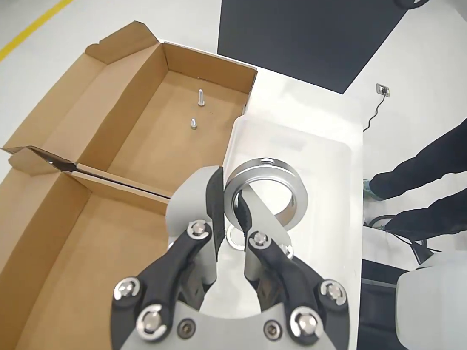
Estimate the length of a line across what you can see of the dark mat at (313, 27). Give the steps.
Real span ≈ 77.8 cm
Edges: (219, 27), (395, 27)
Span in pixels = 395 - 219 = 176 px
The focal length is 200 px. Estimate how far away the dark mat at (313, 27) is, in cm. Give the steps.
Depth = focal length * real span / span in pixels = 200 * 77.8 / 176 = 88.4 cm
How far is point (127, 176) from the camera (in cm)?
36.7
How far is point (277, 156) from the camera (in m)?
0.401
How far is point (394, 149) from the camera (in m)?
1.431
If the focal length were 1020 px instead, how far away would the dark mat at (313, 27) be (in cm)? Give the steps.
Depth = focal length * real span / span in pixels = 1020 * 77.8 / 176 = 450.9 cm
